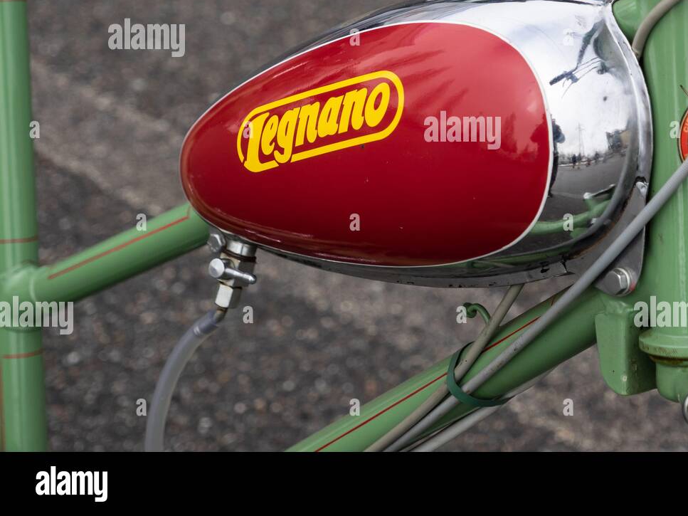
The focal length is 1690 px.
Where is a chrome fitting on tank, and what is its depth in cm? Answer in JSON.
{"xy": [231, 268], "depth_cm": 101.0}
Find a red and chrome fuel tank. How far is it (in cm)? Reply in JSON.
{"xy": [435, 141], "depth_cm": 87.7}
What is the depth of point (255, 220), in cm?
95.0
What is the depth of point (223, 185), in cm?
95.7
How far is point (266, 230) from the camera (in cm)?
95.2
